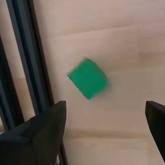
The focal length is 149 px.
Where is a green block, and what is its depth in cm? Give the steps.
Pixel: (88, 78)
Edge pixels: (77, 65), (100, 91)
Size in the image = √((100 − 77)² + (91 − 65)²) = 35 px
True size ≈ 3.8 cm
Depth = focal length × true size ÷ size in the image = 149 × 3.8 ÷ 35 = 16.2 cm
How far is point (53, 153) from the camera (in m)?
0.08
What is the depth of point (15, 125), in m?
0.21
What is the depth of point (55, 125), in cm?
8.4
